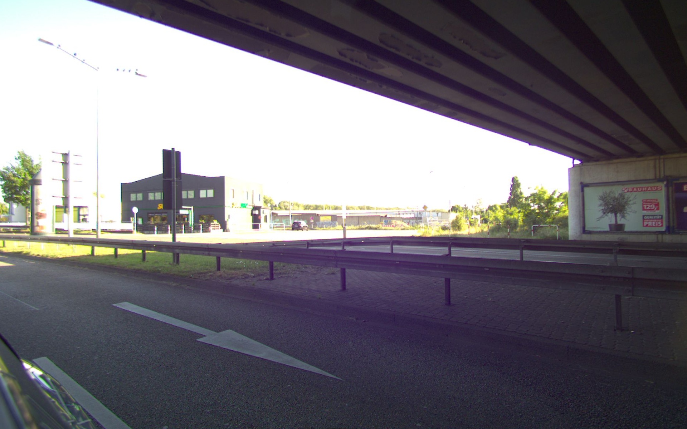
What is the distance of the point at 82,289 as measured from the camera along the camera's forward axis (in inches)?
314

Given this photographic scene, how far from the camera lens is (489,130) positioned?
1448 centimetres

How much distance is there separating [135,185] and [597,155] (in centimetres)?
5471

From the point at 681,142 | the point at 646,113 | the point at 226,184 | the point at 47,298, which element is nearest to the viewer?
the point at 47,298

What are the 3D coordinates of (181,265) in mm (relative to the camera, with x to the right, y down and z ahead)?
(-4724, 1528, 10752)

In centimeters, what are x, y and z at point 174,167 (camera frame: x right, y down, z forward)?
(-507, -137, 1102)

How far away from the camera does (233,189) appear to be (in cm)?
4982

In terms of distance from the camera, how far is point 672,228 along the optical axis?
18.5 m

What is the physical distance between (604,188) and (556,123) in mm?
9805

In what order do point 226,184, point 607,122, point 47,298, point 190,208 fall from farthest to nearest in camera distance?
point 226,184 > point 190,208 > point 607,122 > point 47,298

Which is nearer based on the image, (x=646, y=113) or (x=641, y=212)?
(x=646, y=113)

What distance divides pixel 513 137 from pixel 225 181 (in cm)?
3971

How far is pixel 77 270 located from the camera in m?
11.4

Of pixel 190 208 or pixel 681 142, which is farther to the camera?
pixel 190 208

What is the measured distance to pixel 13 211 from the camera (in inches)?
2442

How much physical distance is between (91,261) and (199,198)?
38.4 meters

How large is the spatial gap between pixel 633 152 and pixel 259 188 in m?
46.5

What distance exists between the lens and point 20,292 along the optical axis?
786 centimetres

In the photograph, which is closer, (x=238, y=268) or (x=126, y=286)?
(x=126, y=286)

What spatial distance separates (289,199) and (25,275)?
67.9 metres

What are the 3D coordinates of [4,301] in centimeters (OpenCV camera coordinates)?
(-641, 165, 686)

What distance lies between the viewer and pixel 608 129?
48.4 feet

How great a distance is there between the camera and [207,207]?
48345 mm
